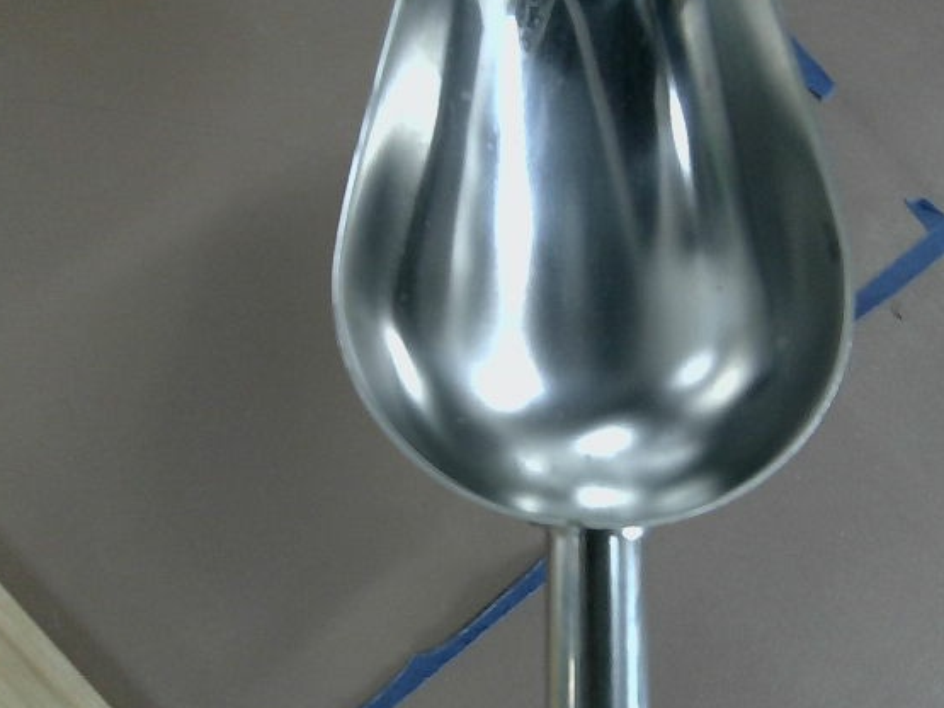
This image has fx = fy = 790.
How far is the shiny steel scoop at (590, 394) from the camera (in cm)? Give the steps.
Actual size: about 9.8 cm
Edge pixels: (361, 394), (834, 394)
Size in the image = 834 - 361 = 473 px
Depth = focal length * actual size / size in the image = 790 * 9.8 / 473 = 16.4 cm
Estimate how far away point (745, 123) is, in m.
0.187
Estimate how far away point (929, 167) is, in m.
0.311
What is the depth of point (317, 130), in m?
0.293
